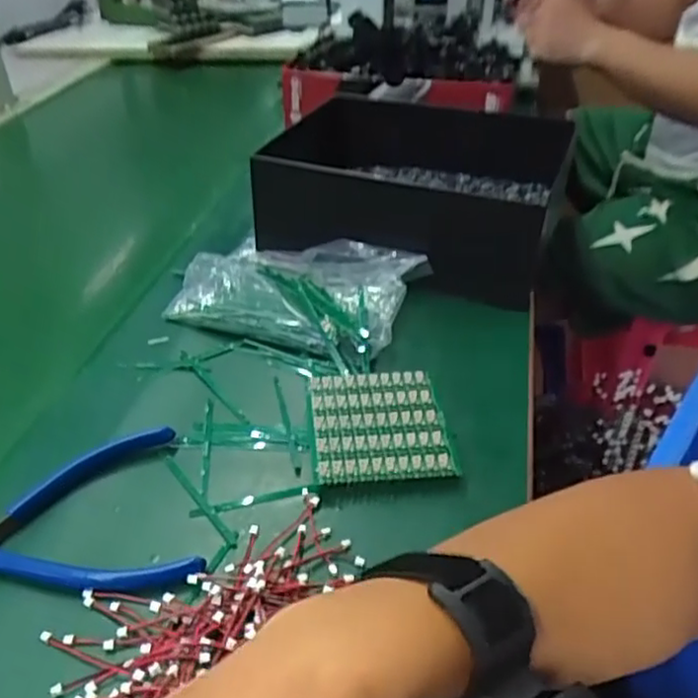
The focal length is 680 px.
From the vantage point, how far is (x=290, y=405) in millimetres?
433

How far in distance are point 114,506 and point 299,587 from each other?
0.397ft

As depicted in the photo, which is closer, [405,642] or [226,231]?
[405,642]

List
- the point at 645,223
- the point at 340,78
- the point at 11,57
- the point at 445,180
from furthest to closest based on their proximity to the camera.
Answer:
the point at 11,57 → the point at 645,223 → the point at 340,78 → the point at 445,180

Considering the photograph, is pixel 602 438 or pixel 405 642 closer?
pixel 405 642

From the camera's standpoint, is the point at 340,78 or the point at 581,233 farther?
the point at 581,233

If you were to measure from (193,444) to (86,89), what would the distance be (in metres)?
1.218

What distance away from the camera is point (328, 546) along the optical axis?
0.351 m

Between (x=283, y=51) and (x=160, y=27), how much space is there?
0.335 meters

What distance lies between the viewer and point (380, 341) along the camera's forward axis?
18.86 inches

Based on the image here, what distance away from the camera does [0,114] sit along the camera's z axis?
99.7 cm

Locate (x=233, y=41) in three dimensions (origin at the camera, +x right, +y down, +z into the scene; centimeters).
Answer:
(-22.7, -60.1, 135.9)

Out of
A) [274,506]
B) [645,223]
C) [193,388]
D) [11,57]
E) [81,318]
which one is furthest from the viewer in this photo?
[11,57]

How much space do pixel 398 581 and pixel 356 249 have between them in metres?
0.332

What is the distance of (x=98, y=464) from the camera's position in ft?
1.276

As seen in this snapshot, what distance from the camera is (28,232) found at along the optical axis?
3.569 ft

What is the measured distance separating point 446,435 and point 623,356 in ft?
3.202

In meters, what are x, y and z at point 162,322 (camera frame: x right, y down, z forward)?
(-0.143, -0.020, 0.519)

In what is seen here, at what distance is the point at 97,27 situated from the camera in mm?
1499

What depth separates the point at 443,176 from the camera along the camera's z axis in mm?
650

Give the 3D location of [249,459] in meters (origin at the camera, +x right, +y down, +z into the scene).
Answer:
(-0.059, 0.065, 0.400)

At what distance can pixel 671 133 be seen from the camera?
1.067m

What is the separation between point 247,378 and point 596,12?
0.920m
